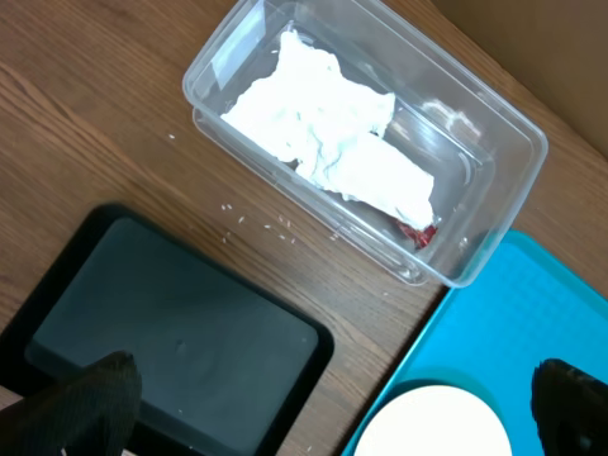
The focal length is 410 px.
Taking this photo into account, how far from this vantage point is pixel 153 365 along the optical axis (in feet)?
1.40

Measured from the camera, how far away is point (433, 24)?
503mm

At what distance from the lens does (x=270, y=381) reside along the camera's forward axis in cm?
43.8

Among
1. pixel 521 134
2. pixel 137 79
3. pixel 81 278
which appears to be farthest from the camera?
pixel 137 79

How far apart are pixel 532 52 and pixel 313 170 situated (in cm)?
30.0

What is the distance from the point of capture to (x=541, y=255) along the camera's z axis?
47.9 cm

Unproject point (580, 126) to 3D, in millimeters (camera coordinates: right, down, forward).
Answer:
(360, -133, 503)

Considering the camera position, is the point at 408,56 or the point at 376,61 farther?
the point at 376,61

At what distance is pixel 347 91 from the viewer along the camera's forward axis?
45.9 centimetres

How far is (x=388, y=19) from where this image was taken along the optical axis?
38.7 centimetres

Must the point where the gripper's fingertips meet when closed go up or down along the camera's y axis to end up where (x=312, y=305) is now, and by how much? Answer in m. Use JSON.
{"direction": "down", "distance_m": 0.052}

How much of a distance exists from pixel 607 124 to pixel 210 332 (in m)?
0.53

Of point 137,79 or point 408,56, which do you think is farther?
point 137,79

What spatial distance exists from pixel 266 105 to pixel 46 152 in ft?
0.74

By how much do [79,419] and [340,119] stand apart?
1.307ft

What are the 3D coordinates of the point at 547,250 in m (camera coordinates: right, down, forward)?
(0.309, 0.028, 0.495)

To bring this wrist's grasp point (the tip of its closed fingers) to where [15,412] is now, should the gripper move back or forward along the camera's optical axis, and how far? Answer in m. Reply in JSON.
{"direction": "back", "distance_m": 0.027}

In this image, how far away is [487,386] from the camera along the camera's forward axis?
467 millimetres

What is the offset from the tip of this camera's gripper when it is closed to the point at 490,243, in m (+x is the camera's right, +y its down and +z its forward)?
(0.169, -0.019, 0.280)

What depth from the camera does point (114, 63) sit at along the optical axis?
0.45 metres

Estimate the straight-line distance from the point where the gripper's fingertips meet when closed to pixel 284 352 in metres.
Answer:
0.36

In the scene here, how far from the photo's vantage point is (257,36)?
1.437ft

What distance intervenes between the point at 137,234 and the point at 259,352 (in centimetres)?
17.5

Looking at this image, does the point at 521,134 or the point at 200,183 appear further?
the point at 200,183

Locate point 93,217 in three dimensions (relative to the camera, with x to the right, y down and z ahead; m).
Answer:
(-0.210, -0.011, 0.430)

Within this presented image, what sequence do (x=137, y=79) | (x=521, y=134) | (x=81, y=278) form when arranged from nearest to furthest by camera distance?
(x=521, y=134) → (x=81, y=278) → (x=137, y=79)

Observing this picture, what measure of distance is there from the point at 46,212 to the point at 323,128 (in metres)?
0.29
